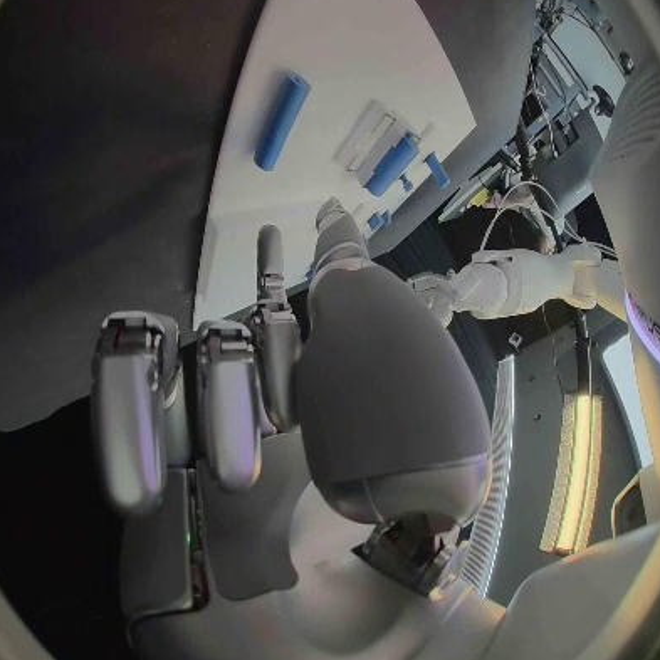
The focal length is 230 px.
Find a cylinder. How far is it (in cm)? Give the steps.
Position in the image: (284, 120)
Edge pixels: (261, 169), (300, 76)
Apparent span = √((300 - 261)² + (169 - 76)²) = 101 px
True span ≈ 4.9 cm
Distance = focal length × true span / apparent span = 230 × 4.9 / 101 = 11.2 cm
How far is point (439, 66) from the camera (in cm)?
13.5
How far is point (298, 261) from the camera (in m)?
0.349
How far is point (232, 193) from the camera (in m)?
0.151
